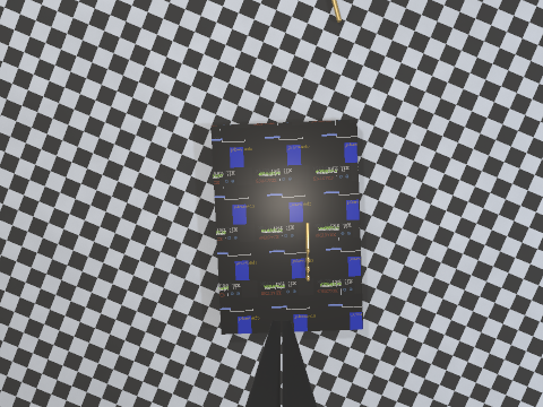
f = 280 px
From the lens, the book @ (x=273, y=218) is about 24.9 cm away.
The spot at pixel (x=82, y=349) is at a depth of 27.4 cm.
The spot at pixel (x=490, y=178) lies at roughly 24.7 cm from the camera.
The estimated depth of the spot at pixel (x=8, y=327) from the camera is 27.6 cm.
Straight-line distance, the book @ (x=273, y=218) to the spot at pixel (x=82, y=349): 22.0 cm.
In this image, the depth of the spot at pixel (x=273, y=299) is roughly 25.2 cm.
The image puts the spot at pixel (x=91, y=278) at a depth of 27.0 cm.
